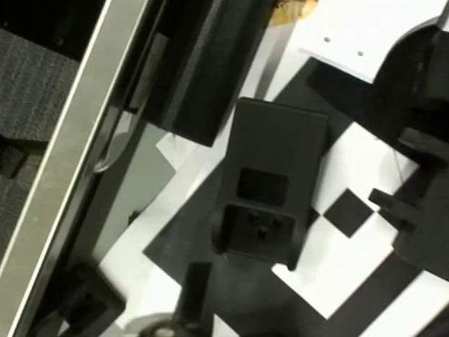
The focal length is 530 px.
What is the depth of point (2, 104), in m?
1.045
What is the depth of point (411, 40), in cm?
27.1
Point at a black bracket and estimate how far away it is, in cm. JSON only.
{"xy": [277, 143], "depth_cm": 24.6}
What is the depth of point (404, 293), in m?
0.287
